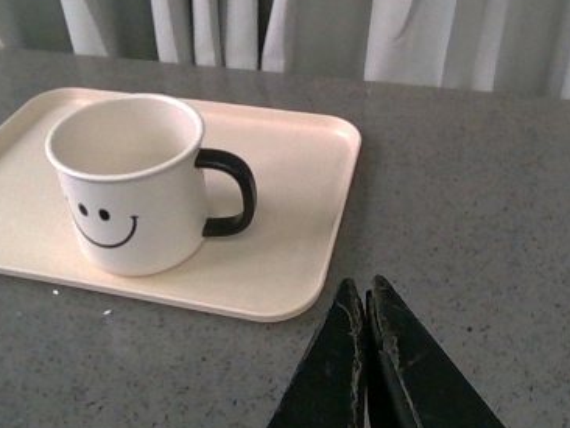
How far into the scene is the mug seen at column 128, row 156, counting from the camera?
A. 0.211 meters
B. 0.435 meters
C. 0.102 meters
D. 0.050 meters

B. 0.435 meters

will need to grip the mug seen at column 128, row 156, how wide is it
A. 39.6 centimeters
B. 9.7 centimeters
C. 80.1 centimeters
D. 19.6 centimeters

B. 9.7 centimeters

